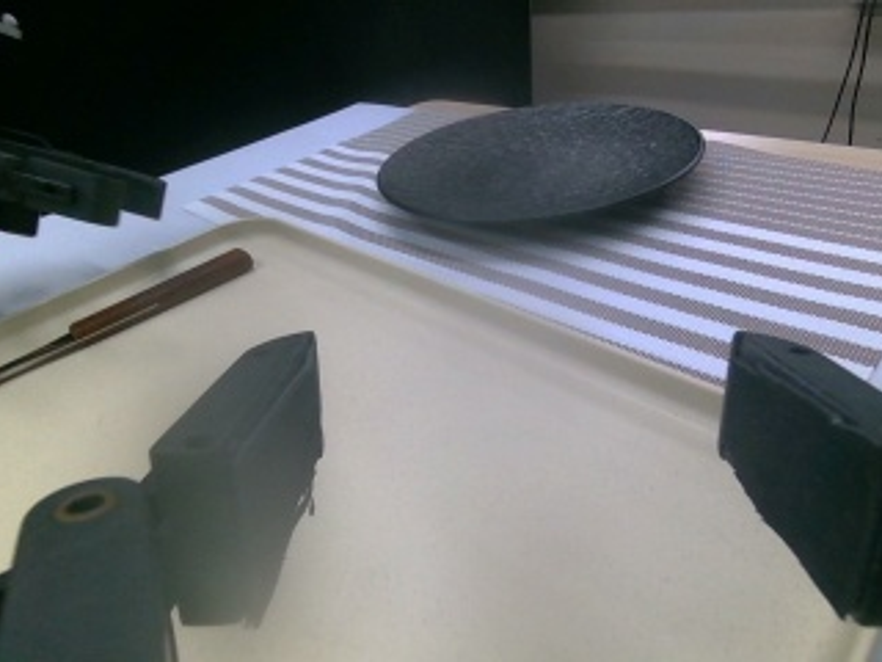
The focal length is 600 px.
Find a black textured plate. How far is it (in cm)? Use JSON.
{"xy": [555, 161], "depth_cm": 40.7}
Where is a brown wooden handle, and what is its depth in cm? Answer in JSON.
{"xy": [213, 271], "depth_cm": 33.2}
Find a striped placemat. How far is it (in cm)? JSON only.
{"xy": [786, 246], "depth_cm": 29.1}
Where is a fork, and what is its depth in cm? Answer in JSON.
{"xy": [117, 310], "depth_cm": 30.8}
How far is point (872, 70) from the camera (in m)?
1.219
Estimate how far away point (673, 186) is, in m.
0.366
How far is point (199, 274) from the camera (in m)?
0.330
